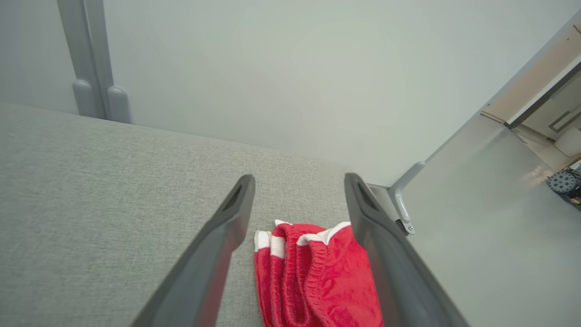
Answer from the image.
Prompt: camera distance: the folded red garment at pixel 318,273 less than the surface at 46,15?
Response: yes

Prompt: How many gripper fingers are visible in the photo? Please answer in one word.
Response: Two

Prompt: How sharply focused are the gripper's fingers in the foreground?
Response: The gripper's fingers appear blurred and out of focus.

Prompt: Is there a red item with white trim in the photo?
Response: Yes, there is.

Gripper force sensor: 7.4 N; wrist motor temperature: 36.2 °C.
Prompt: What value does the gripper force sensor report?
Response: The gripper force sensor reports 7.4 N.

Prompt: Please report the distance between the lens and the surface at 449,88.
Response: approx. 63.8 centimeters

